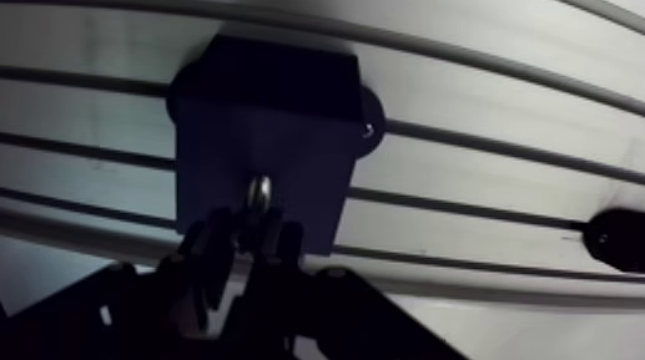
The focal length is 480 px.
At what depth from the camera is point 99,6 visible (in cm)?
22.2

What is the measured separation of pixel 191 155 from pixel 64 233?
0.625ft

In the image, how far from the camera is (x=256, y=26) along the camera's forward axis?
0.230 m

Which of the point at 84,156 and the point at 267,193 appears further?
the point at 84,156

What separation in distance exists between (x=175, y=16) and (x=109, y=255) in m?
0.179

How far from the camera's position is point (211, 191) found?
0.668ft

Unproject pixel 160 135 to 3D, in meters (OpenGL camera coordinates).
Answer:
(-0.095, 0.026, -0.269)

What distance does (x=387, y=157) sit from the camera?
0.909 feet

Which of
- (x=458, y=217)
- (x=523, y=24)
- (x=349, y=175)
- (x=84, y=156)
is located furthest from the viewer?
(x=458, y=217)

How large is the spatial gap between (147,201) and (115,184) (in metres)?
0.024

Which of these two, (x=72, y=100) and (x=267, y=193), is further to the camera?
(x=72, y=100)

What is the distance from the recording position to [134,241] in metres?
0.321

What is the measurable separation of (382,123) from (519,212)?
128 mm

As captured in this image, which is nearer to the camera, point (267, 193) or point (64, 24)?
point (267, 193)

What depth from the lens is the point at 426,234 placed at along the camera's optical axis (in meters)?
0.314

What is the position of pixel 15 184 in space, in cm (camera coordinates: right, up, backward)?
(-22.1, -0.3, -29.3)

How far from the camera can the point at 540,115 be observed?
0.843 feet

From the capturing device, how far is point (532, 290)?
1.162 ft

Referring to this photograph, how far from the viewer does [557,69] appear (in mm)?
238

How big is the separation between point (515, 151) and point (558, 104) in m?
0.041

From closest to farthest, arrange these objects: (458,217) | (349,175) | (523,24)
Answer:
(349,175) → (523,24) → (458,217)

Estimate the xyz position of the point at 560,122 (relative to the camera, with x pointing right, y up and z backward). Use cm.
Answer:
(14.2, 3.4, -25.9)

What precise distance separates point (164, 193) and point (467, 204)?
19.7 centimetres
